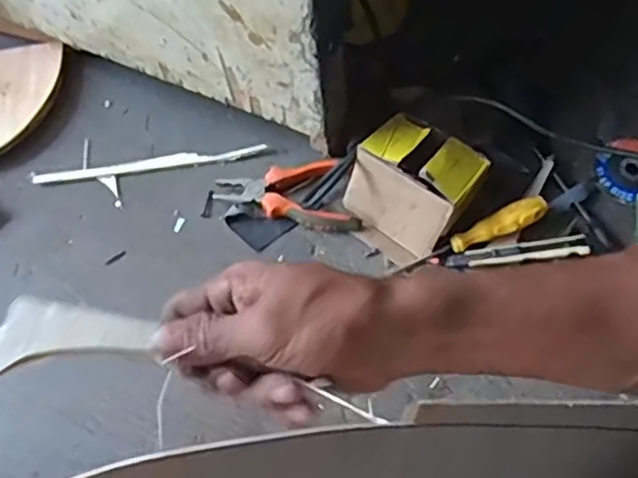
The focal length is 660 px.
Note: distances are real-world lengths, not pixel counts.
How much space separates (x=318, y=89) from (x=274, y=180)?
0.132 meters

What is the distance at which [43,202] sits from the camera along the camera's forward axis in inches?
28.73

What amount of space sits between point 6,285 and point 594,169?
25.36 inches

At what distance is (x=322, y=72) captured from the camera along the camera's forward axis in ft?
2.029

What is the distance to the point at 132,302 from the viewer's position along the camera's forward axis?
2.230 feet

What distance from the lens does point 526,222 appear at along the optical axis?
27.07 inches

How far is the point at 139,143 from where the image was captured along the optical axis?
0.767 m

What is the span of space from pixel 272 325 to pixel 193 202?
1.435ft

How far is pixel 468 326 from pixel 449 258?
357mm

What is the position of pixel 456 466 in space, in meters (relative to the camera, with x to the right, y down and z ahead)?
(0.072, 0.119, 0.348)

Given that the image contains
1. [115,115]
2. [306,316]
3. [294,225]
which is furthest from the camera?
[115,115]

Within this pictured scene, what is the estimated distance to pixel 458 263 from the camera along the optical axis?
68.2 centimetres

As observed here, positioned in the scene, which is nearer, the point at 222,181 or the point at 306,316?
the point at 306,316

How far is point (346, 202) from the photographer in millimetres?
725

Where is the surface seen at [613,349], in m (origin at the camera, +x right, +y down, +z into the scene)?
(0.154, 0.058, 0.346)

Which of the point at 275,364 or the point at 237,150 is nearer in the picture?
the point at 275,364

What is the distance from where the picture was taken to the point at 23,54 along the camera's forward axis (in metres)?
0.795

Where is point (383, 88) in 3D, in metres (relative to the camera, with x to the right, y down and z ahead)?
(0.074, -0.174, 0.762)

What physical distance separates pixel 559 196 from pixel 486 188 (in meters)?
0.081

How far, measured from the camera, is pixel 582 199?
0.722 m

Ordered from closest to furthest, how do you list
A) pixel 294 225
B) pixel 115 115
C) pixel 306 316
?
pixel 306 316 < pixel 294 225 < pixel 115 115

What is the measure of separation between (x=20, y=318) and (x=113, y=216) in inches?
15.88

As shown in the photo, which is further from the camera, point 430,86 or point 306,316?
point 430,86
